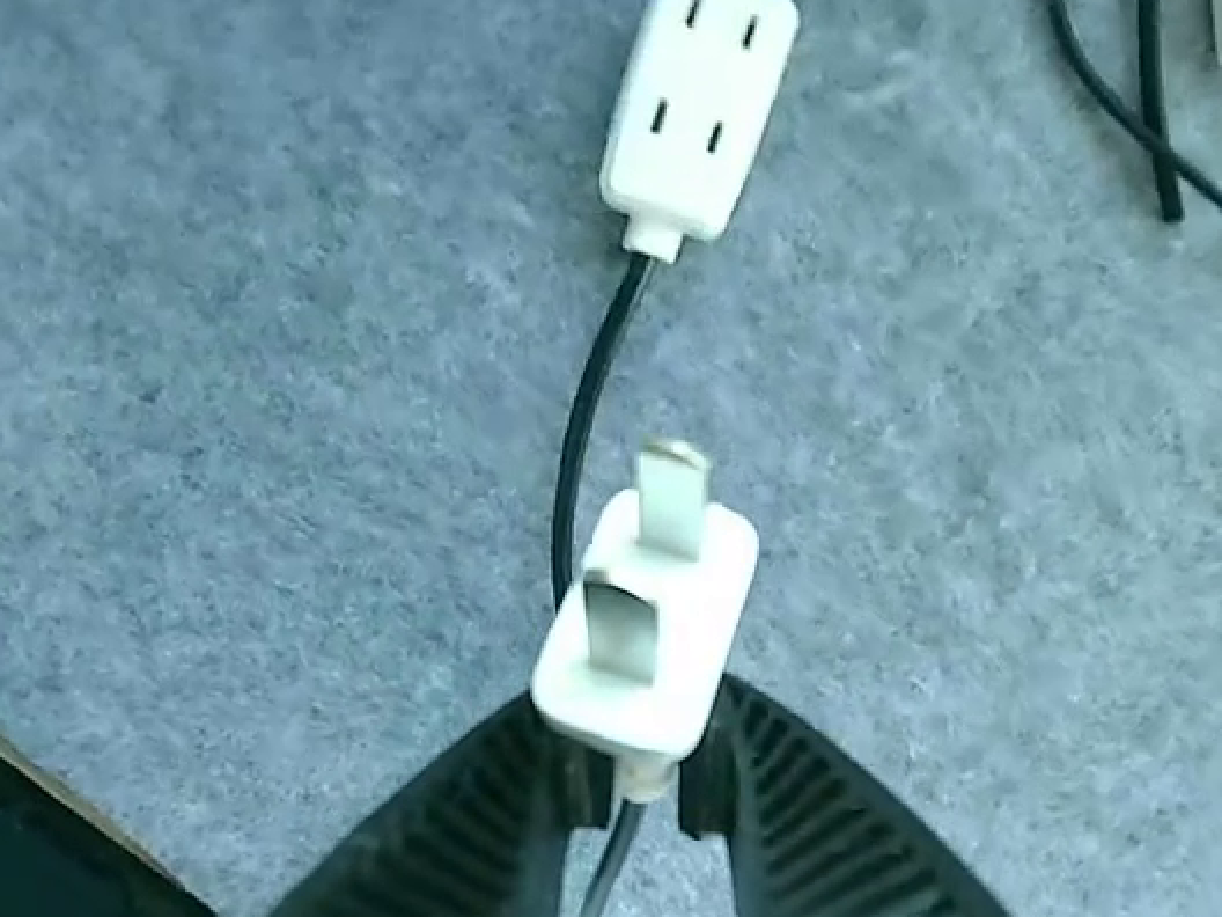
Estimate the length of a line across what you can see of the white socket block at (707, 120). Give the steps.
Real size: about 2.9 cm
Endpoints: (619, 92), (760, 138)
Apparent size = sqrt((760 - 619)^2 + (138 - 92)^2) = 148 px
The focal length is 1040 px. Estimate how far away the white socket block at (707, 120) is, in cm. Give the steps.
Depth = focal length * real size / apparent size = 1040 * 2.9 / 148 = 20.4 cm
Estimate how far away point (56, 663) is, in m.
0.236
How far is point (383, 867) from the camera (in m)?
0.093
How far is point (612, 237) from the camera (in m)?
0.228
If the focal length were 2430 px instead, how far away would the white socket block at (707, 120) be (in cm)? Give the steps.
Depth = focal length * real size / apparent size = 2430 * 2.9 / 148 = 47.6 cm
